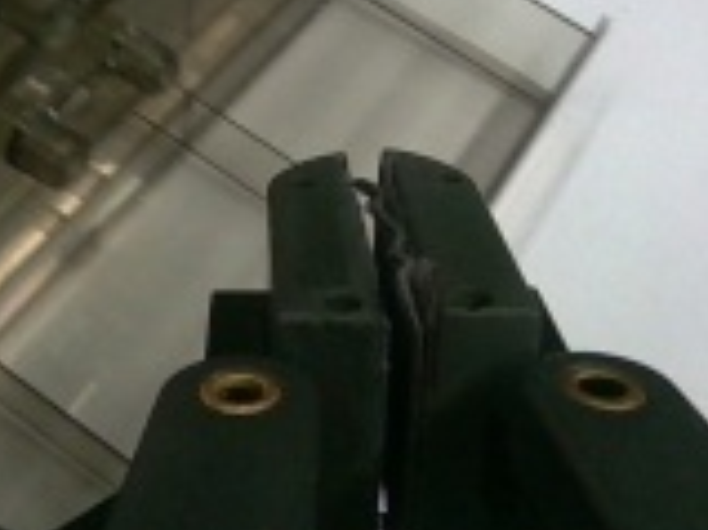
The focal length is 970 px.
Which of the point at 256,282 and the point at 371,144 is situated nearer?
the point at 256,282

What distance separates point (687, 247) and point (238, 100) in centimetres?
11.4

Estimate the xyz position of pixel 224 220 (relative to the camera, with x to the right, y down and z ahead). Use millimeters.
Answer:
(-29, -10, 212)

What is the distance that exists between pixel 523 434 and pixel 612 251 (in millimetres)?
166

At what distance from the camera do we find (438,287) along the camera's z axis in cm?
8.2

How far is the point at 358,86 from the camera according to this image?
0.791 ft

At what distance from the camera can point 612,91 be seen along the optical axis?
26.1cm

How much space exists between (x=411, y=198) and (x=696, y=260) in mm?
158

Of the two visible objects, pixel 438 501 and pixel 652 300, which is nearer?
pixel 438 501

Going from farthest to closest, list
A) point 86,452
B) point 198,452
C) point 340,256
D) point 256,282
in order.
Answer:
1. point 256,282
2. point 86,452
3. point 340,256
4. point 198,452

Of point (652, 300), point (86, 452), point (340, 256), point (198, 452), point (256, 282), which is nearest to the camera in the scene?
point (198, 452)

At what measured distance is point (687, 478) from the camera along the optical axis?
0.217 ft

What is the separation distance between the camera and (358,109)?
0.24 metres

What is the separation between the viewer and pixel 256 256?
209 millimetres

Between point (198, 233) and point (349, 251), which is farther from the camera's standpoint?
point (198, 233)

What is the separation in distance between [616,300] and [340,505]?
15.5cm

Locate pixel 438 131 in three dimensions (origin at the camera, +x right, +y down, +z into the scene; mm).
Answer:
(20, -33, 240)

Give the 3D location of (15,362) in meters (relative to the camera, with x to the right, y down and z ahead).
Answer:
(-0.066, 0.019, 0.184)

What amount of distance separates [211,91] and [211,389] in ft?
0.49

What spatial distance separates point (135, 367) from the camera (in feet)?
0.62

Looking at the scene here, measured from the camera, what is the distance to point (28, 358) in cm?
18.5

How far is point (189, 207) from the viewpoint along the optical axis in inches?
8.33

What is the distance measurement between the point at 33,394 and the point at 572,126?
14.9 centimetres
